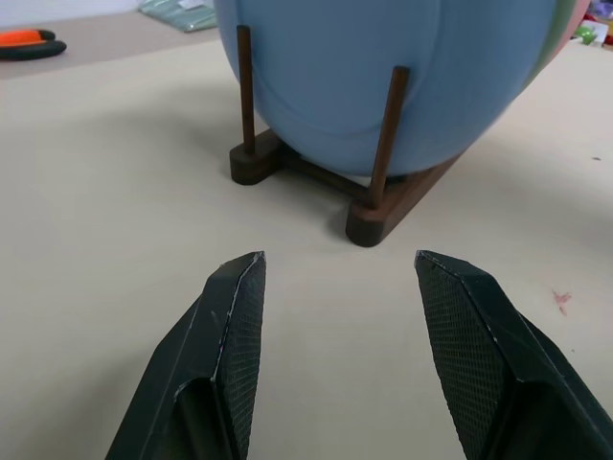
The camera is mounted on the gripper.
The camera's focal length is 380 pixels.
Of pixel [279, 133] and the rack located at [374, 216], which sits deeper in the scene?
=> Pixel [279, 133].
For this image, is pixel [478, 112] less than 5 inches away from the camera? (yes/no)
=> No.
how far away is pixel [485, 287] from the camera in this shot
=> 74 millimeters.
